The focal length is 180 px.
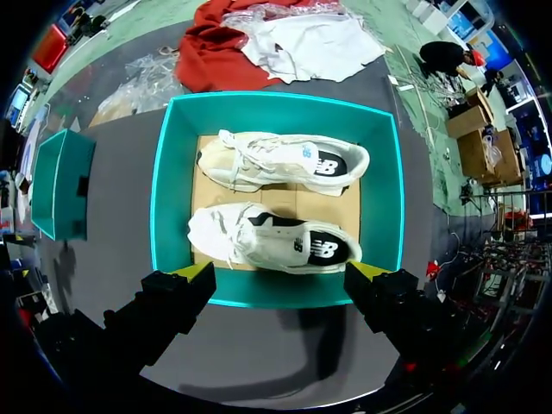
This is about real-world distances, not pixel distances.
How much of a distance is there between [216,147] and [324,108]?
187 millimetres

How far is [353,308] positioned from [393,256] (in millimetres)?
206

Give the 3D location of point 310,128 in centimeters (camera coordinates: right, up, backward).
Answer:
(6.0, 13.3, -32.7)

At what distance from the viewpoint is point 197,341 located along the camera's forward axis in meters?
0.320

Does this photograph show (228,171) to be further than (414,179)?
No

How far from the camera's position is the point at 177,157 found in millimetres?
267

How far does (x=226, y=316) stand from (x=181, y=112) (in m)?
0.417

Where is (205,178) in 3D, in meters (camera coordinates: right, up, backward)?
(-0.145, 0.042, -0.346)

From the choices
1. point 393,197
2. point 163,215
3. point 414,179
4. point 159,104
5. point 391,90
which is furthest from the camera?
point 391,90

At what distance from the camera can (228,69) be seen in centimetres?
114.8

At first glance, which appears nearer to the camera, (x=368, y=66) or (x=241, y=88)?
(x=241, y=88)

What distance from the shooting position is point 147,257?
0.330 m

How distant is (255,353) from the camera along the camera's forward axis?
32.9 cm

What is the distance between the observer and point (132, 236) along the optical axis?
1.085ft

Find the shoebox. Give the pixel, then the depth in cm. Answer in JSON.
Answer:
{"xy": [166, 181], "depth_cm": 23.7}

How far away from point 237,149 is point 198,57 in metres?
1.492

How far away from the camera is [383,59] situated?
1.322 metres

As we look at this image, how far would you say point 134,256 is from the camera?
1.072 feet
